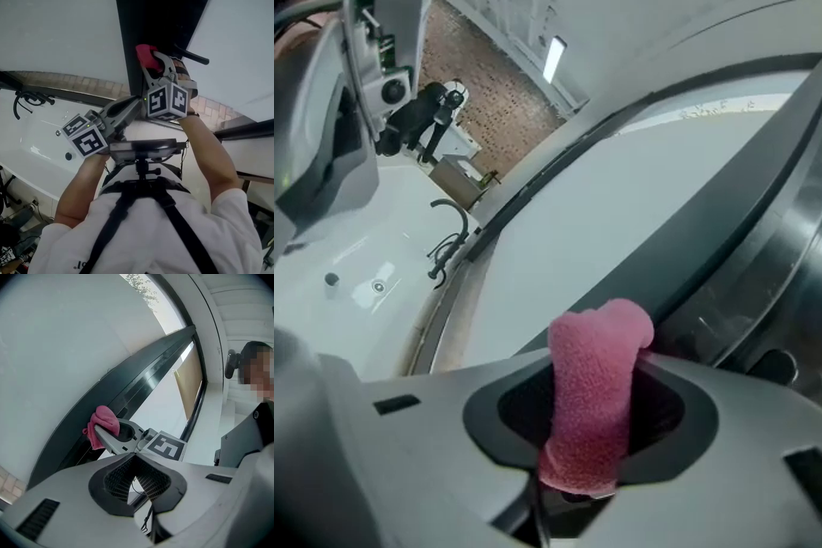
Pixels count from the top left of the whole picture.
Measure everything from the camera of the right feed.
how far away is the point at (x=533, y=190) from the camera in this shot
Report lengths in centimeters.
Around 148.9 cm.
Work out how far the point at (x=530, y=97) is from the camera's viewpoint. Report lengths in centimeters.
Around 244.7 cm.
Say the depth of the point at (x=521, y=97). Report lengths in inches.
Around 96.0 in.
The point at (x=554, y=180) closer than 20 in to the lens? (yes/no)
No.
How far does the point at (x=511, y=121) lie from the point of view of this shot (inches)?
Around 105.2 in.
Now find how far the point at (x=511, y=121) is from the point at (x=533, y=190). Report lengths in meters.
Around 2.383 m.
